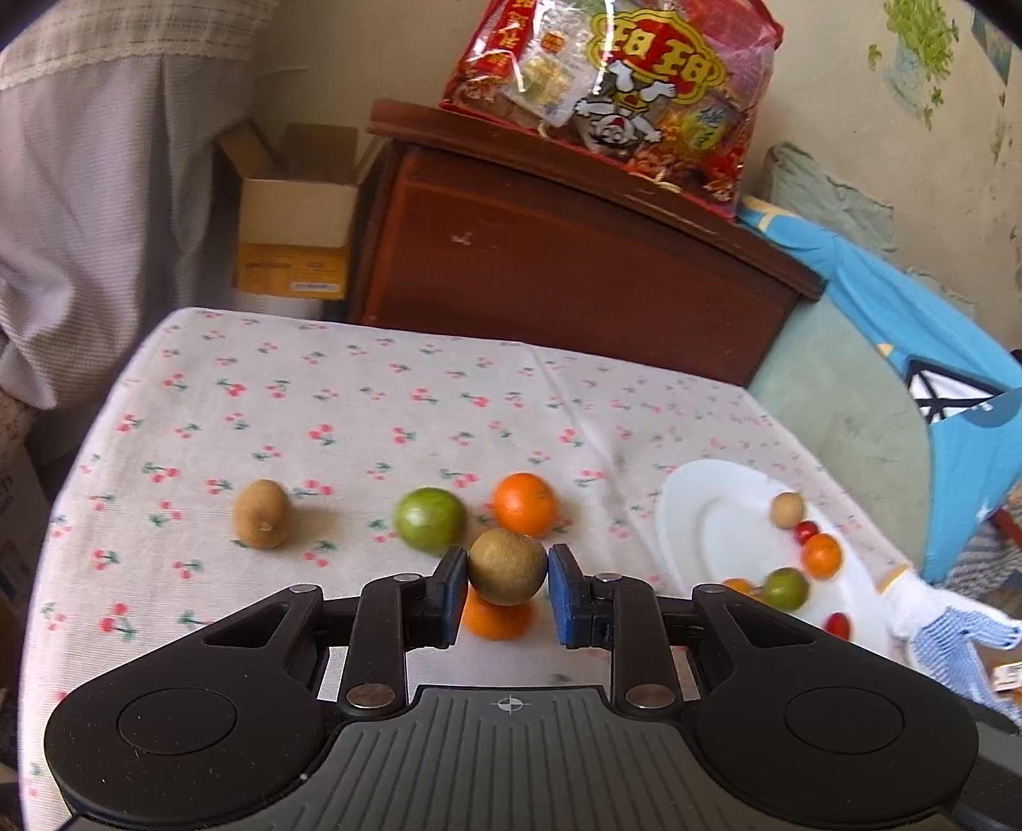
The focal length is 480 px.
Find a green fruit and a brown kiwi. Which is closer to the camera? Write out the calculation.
Green fruit: at (430, 520), depth ≈ 19.6 cm
Brown kiwi: at (508, 566), depth ≈ 14.0 cm
Depths: 14.0 < 19.6
Closer: brown kiwi
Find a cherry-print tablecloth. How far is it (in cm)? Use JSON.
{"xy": [358, 410], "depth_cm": 26.9}
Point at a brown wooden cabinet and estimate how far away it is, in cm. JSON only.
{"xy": [563, 256], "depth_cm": 38.3}
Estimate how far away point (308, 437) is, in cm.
23.8
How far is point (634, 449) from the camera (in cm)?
33.0
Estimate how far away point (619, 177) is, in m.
0.331
